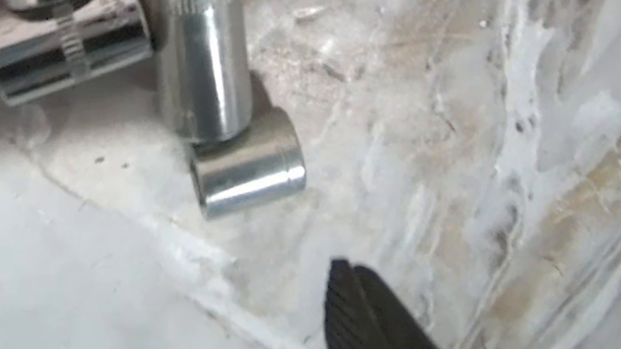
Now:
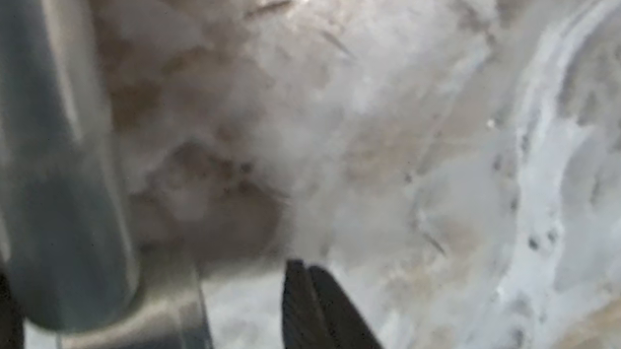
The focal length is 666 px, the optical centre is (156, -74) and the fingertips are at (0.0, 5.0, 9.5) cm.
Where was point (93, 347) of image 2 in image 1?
[218, 166]
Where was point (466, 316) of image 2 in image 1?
[474, 191]
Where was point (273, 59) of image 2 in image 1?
out of view
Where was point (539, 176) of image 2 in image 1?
[520, 69]
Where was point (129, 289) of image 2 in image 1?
[244, 121]
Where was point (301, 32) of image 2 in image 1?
out of view
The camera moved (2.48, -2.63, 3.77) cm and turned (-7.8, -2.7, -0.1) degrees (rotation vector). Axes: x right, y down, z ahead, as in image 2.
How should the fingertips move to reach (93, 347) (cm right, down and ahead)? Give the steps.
Same point in image 1: (218, 166)
Lens distortion: small
Corrected for the turn = (218, 166) rotated by (7.8, 2.7, 0.1) degrees = (247, 69)
Disparity in y = 69 - 347 = -278 px
Pixels from centre = 69 - (-74) = 143 px
Depth = (focal length * move down - pixels from centre * move ahead) / disparity = (666 * (-2.63) - 143 * 3.77) / (-278) = (-1751.58 - 539.11) / (-278) = -2290.69 / (-278) = 8.2 cm
Right of the camera ≈ -0.8 cm
Down from the camera ≈ 4.9 cm
Offset = (right, down, depth) - fingertips = (-0.8, 4.9, 8.2) - (0.0, 5.0, 9.5) = (-0.8, -0.1, -1.3) cm
Between the fingers? yes
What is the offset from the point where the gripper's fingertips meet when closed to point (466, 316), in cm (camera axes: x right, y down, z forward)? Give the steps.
Same point in image 1: (474, 191)
Lens distortion: small
Corrected for the turn = (474, 191) rotated by (7.8, 2.7, 0.1) degrees = (498, 96)
Disparity in y = 96 - 316 = -220 px
Pixels from centre = 96 - (-74) = 170 px
Depth = (focal length * move down - pixels from centre * move ahead) / disparity = (666 * (-2.63) - 170 * 3.77) / (-220) = (-1751.58 - 640.9) / (-220) = -2392.48 / (-220) = 10.9 cm
Right of the camera ≈ 5.1 cm
Down from the camera ≈ 6.0 cm
Offset = (right, down, depth) - fingertips = (5.1, 6.0, 10.9) - (0.0, 5.0, 9.5) = (5.1, 1.0, 1.4) cm
Between the fingers? no
